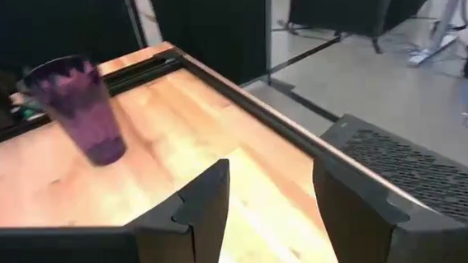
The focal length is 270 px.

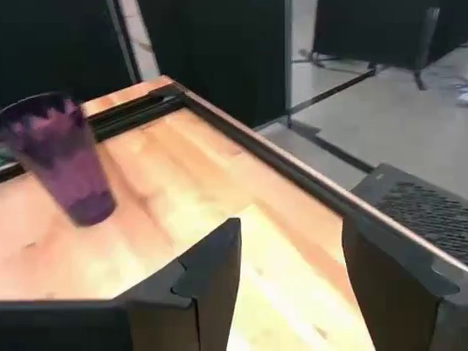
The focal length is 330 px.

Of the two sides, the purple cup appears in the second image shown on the left.
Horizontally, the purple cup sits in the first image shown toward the left.
